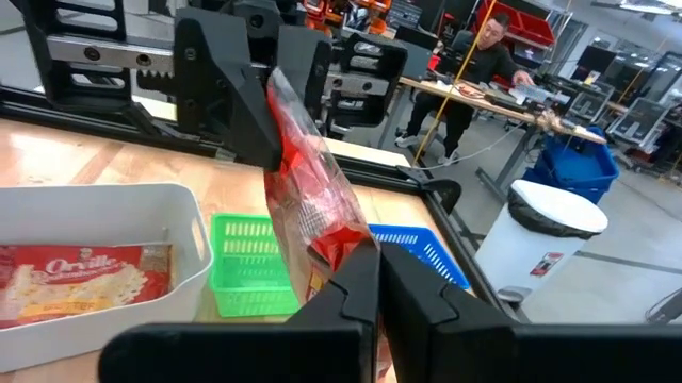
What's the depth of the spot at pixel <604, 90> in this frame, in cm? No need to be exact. 467
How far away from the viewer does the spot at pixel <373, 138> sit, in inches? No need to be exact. 119
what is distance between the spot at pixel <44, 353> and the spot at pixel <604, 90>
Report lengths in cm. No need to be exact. 605
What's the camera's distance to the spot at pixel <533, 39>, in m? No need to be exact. 4.54
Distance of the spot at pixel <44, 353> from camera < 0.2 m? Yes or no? no
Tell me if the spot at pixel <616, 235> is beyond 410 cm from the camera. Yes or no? no
